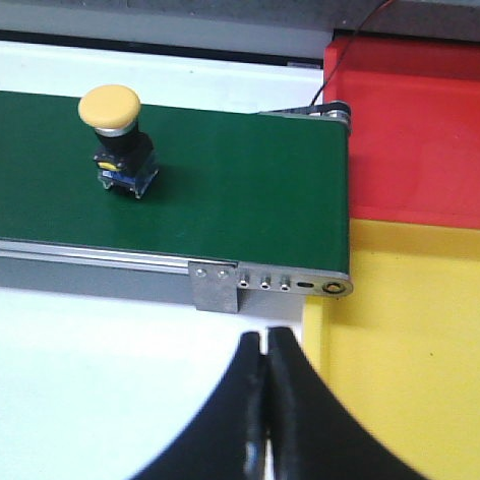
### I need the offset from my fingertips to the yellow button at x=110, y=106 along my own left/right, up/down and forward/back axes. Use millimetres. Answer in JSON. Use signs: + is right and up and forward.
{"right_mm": -98, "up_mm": 35, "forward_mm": 219}

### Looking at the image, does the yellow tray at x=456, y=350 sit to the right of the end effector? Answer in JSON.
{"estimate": true}

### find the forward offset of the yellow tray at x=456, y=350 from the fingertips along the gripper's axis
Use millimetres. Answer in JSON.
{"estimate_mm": 227}

